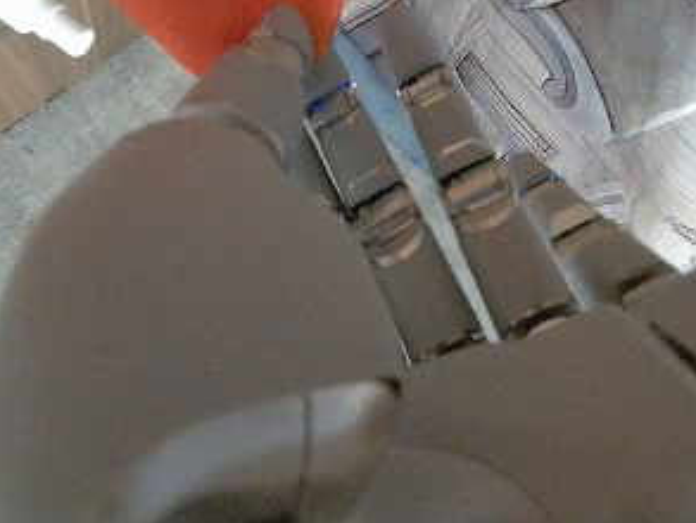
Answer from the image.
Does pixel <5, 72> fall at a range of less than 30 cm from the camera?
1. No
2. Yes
1
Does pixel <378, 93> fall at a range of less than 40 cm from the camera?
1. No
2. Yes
1
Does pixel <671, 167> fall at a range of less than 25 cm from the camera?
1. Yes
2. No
2
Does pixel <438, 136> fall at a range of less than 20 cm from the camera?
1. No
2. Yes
2
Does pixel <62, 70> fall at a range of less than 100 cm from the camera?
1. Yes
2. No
1
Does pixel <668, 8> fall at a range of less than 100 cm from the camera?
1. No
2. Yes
2
